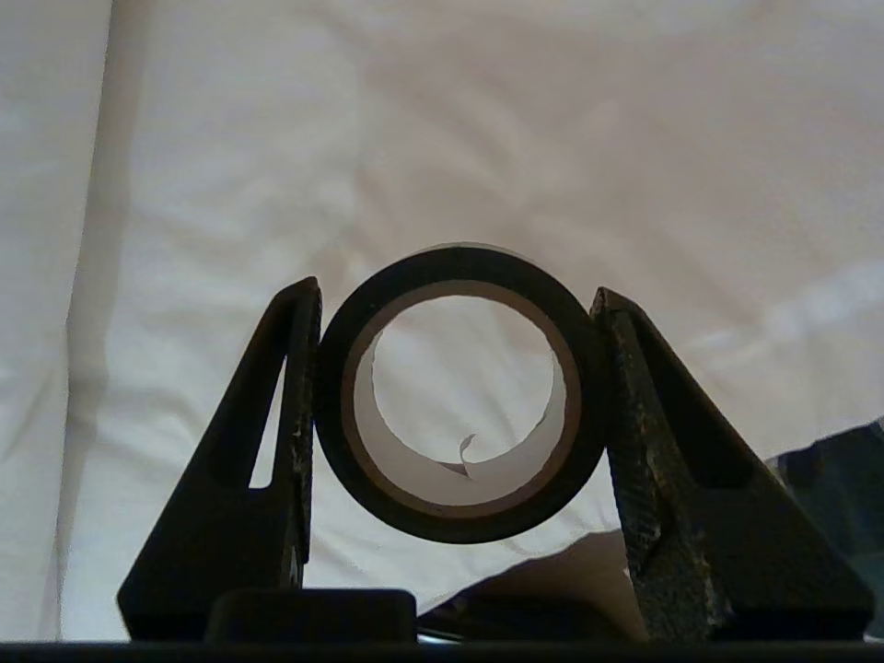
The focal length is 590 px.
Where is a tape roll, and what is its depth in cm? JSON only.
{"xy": [455, 503], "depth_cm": 9.4}
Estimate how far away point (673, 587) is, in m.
0.065
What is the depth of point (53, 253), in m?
0.213
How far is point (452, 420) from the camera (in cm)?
22.1
